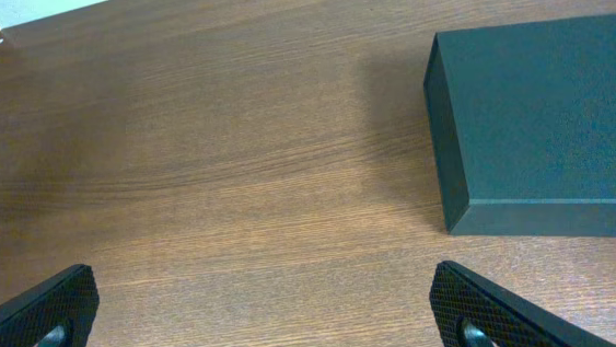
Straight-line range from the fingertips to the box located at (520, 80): 32 centimetres.
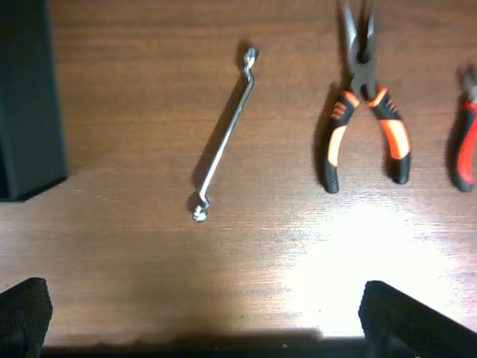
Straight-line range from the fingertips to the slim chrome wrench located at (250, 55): 24 centimetres.
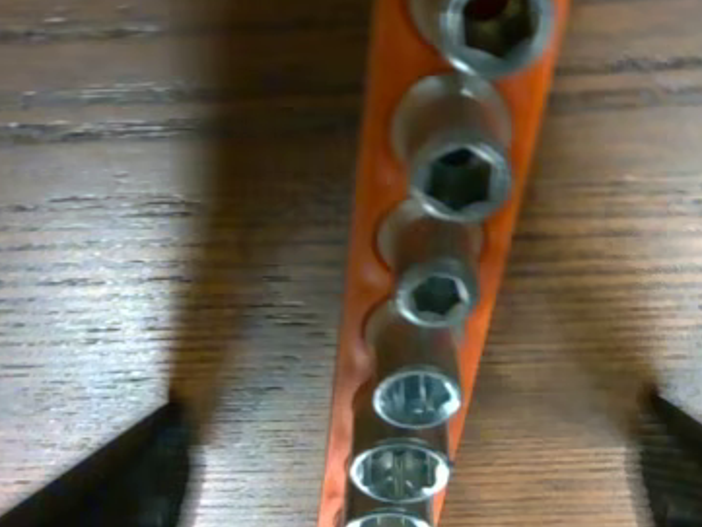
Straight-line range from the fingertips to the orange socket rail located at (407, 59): 6 centimetres.
